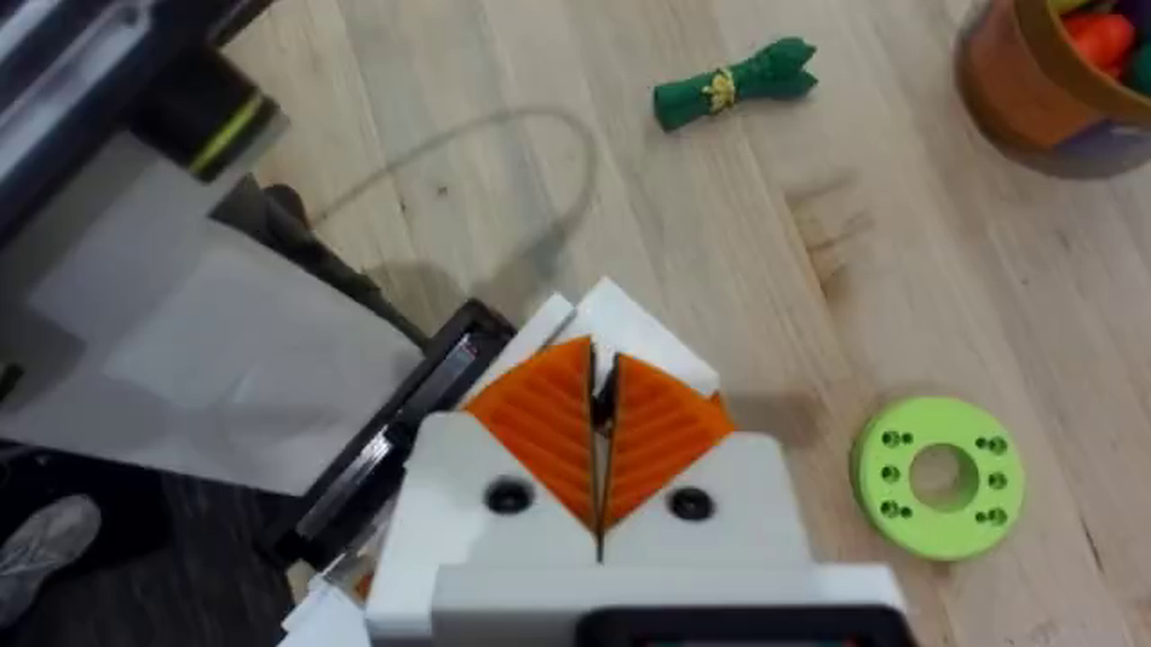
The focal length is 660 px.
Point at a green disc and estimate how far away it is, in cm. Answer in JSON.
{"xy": [937, 477], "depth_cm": 38.0}
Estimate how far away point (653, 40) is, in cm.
42.3
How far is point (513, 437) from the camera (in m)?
0.139
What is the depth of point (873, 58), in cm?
41.5
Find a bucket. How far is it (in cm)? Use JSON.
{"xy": [1054, 81], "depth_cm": 32.7}
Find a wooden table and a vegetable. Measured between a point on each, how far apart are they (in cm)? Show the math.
Wooden table: pixel (538, 108), depth ≈ 42.1 cm
Vegetable: pixel (736, 81), depth ≈ 39.5 cm
Gap across the image ≈ 12.1 cm
Depth gap = 42.1 - 39.5 = 2.6 cm
Straight-line distance = √(gap across the image² + depth gap²) = √(12.1² + 2.6²) = 12.4 cm
